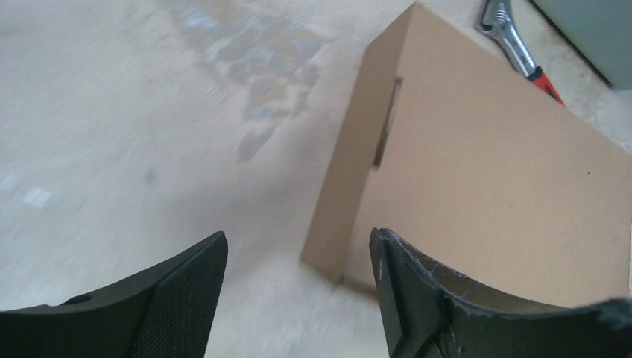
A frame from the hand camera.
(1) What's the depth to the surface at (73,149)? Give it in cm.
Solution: 17.1 cm
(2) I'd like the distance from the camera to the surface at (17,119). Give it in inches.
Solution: 6.4 in
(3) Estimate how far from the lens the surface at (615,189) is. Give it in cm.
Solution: 26.9 cm
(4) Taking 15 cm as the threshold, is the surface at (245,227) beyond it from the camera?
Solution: yes
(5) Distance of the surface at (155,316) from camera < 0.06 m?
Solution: no
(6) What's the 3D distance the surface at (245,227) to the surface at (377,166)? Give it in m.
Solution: 0.091 m
